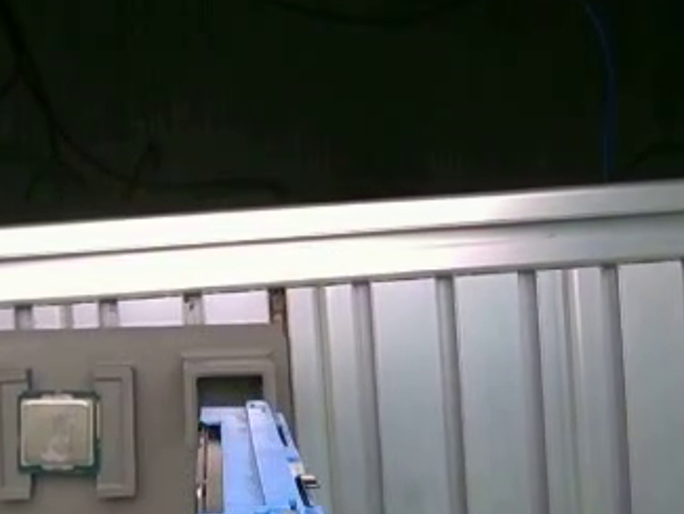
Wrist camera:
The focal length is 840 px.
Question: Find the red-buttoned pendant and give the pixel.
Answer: No red-buttoned pendant in view

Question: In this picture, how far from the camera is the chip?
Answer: 35.7 cm

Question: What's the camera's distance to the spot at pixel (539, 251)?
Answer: 41.7 cm

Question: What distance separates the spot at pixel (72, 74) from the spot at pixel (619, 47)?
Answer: 82.4 cm

